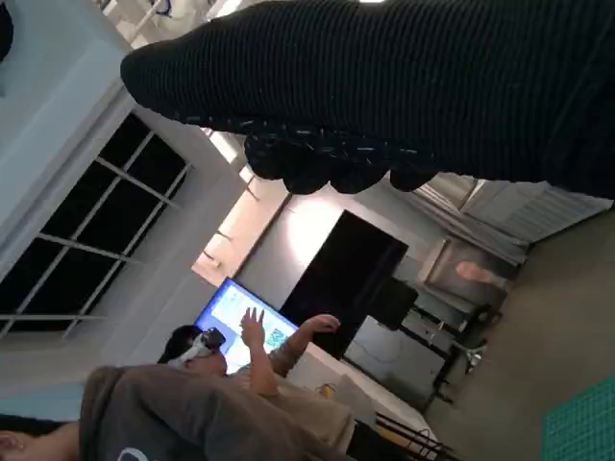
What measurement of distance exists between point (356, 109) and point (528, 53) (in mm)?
27

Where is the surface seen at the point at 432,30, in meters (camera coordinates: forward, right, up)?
(0.063, 0.021, 0.032)

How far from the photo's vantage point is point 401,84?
65 millimetres

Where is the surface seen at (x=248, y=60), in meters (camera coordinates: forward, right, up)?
(0.075, -0.011, 0.033)

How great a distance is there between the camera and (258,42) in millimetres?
74

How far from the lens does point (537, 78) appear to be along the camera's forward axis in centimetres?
5.6

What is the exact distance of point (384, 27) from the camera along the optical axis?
6.6 centimetres

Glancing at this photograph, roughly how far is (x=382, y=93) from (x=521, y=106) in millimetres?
22

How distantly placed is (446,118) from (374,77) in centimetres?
1.4

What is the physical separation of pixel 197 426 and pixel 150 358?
997 mm

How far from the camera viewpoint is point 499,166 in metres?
0.064

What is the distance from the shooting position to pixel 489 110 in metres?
0.060

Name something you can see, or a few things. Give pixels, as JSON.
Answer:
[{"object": "person", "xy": [192, 404]}]

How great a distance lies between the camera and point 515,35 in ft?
0.187

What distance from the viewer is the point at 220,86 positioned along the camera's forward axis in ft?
0.260
